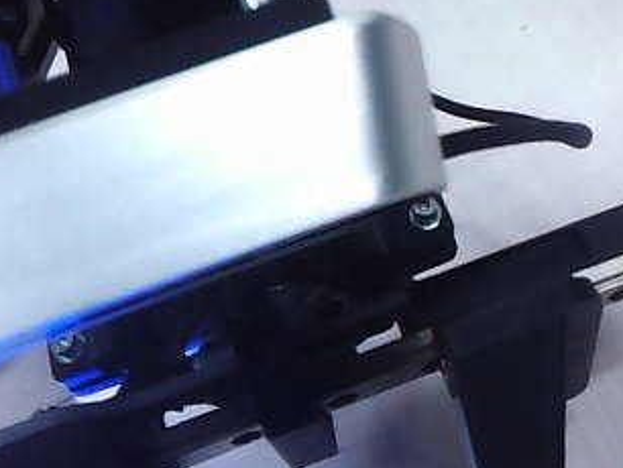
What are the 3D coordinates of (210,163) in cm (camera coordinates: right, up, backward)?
(-1.1, 0.8, -10.6)

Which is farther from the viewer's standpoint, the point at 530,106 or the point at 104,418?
the point at 530,106

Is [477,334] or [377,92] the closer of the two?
[377,92]

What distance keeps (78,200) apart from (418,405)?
15.9 cm

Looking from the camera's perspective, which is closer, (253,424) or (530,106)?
(253,424)

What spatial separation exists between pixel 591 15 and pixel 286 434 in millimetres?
188

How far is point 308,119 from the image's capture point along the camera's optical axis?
0.343 feet

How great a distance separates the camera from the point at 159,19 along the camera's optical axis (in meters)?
0.15

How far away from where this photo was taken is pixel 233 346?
169 millimetres

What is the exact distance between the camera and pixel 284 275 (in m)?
0.17

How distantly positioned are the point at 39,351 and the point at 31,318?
22.0 cm

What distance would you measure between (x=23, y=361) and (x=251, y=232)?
23.5 centimetres

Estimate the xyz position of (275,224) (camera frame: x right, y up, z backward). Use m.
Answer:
(-0.004, 0.001, -0.107)

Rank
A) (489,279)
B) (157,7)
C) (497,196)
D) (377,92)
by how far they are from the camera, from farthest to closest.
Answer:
(497,196) > (489,279) > (157,7) > (377,92)

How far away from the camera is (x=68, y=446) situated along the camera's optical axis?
0.557 feet

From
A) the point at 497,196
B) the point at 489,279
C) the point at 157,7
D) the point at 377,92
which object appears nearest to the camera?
the point at 377,92

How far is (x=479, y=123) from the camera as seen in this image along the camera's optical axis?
11.42 inches

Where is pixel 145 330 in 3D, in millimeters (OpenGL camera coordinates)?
(-29, -17, -168)

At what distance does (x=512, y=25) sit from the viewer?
1.006 ft

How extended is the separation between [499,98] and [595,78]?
31 mm

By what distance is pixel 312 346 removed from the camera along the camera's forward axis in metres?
0.17

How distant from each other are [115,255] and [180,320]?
6.1 centimetres

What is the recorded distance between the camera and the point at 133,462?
175 mm
